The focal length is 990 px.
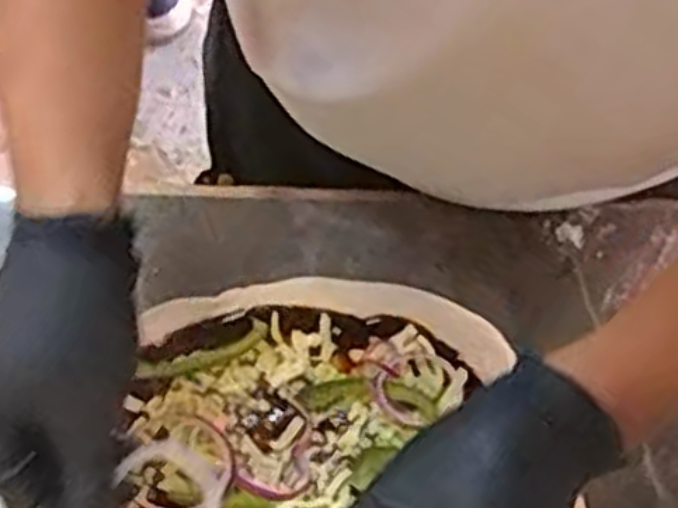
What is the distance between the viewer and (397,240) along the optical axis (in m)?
0.566

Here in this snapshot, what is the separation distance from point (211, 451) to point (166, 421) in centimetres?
2.9

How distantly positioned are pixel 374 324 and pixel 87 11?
0.224 meters

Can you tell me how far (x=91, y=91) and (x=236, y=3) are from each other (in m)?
0.151

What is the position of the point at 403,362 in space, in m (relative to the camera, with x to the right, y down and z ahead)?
(0.034, 0.058, 0.526)

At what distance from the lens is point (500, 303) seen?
0.547 m

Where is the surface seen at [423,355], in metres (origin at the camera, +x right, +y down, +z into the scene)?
(0.044, 0.055, 0.527)

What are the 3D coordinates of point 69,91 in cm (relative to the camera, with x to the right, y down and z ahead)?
(-10.5, -6.3, 39.1)

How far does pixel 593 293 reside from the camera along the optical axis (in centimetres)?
55.3

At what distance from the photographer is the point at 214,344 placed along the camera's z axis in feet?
1.738

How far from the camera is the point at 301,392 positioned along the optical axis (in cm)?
52.4

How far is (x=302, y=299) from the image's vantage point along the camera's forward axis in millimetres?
539

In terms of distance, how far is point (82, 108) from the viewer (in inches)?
15.49

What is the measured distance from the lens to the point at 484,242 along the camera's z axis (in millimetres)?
565

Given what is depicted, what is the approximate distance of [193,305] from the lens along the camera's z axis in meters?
0.537

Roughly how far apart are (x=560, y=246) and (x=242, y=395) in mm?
195
